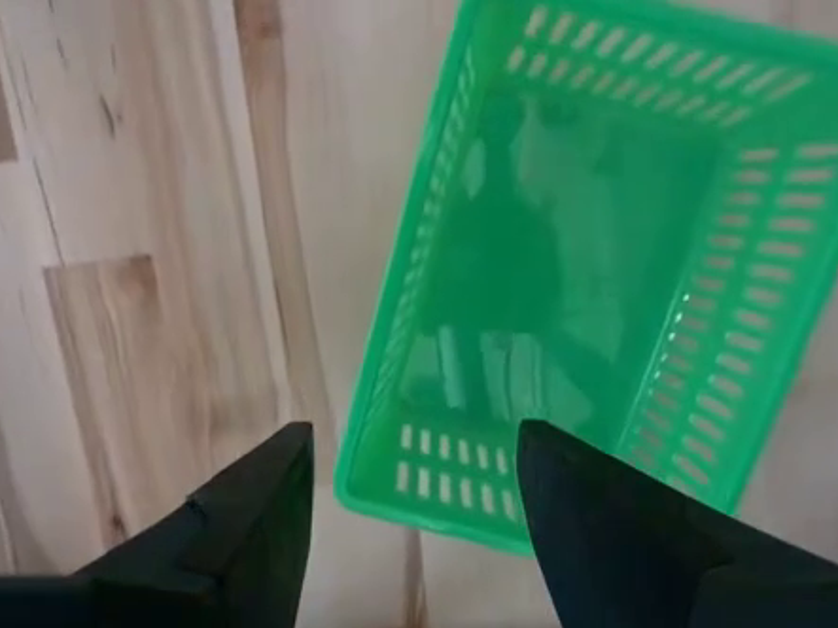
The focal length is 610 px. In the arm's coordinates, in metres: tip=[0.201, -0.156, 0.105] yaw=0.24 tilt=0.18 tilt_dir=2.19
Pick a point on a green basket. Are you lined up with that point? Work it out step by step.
Green basket: pixel (659, 139)
Spot straight below the gripper: (419, 336)
Offset right in the picture ≈ 0.083 m
Offset up in the picture ≈ 0.071 m
Picture right, in the arm's axes = (cos(yaw), sin(yaw)) = (cos(0.24), sin(0.24)) = (0.971, 0.238)
Picture up, in the arm's axes = (-sin(yaw), cos(yaw)) = (-0.238, 0.971)
Move = offset right * picture right + offset up * picture up = 0.083 * (0.971, 0.238) + 0.071 * (-0.238, 0.971) = (0.064, 0.089) m
New position = tip + move = (0.201, -0.156) + (0.064, 0.089) = (0.265, -0.067) m
Distance to move = sqrt(0.064^2 + 0.089^2) = 0.110 m
Lined up (within 0.02 m)? 0.110 >= 0.02, so no
